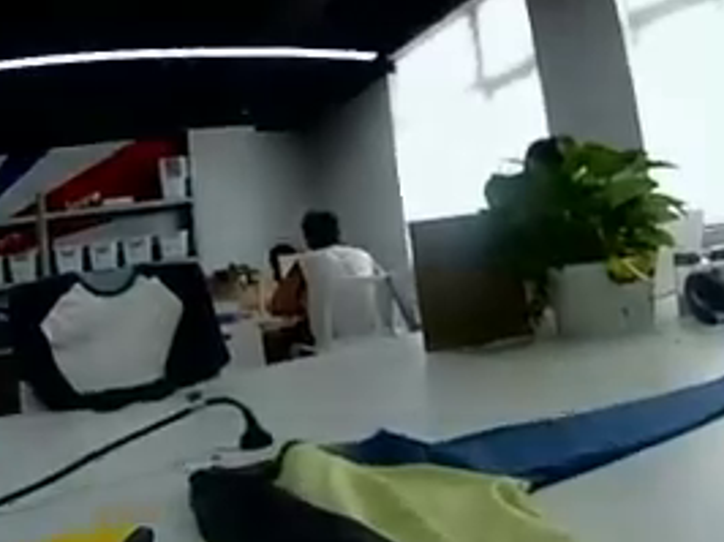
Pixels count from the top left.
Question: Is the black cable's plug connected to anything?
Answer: No, the plug is lying loose on the table.

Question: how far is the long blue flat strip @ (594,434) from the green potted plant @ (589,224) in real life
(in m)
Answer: about 0.546 m

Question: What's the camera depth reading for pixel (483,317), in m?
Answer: about 1.084 m

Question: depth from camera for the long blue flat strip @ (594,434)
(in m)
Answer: about 0.440 m

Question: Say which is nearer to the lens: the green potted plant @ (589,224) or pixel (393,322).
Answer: the green potted plant @ (589,224)

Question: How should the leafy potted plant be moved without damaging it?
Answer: Hold it by its pot and keep it upright, without pulling on the leaves.

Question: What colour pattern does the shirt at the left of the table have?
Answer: White body with dark sleeves

